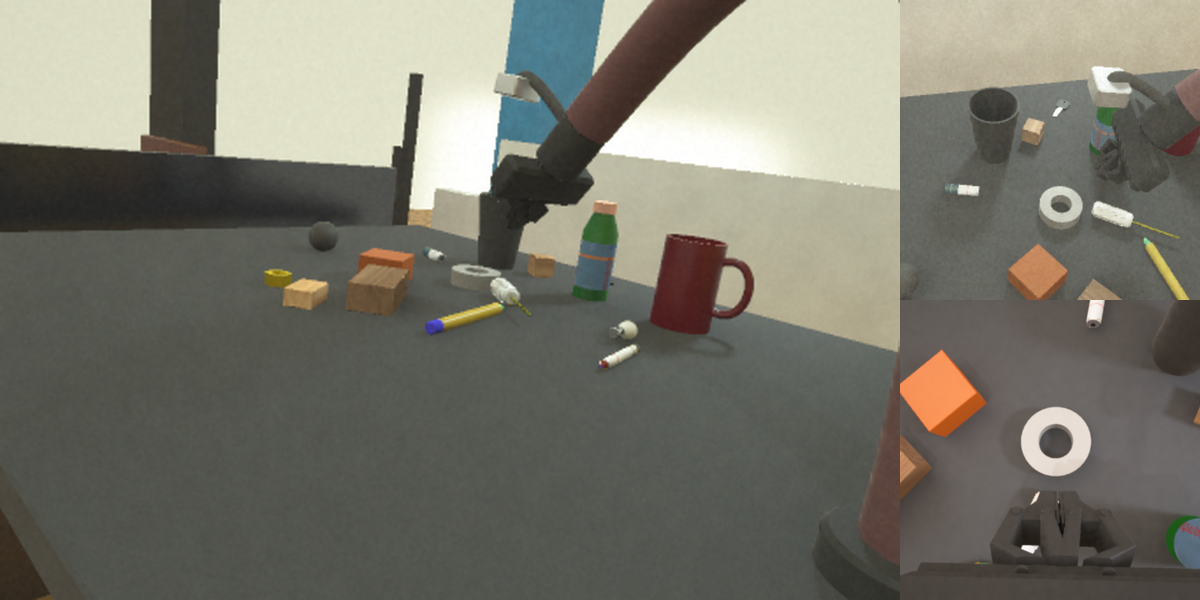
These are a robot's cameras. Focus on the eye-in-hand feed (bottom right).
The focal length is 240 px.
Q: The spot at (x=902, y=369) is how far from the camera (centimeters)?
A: Approximately 24.5 cm.
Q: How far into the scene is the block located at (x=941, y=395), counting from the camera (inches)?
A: It's about 8.2 in away.
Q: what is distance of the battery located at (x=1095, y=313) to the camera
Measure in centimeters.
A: Close to 23.1 cm.
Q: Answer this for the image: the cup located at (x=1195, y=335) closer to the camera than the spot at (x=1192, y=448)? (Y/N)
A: Y
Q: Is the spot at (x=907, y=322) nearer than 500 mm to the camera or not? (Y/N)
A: Y
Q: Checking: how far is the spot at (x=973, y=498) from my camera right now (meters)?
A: Approximately 0.230 m.
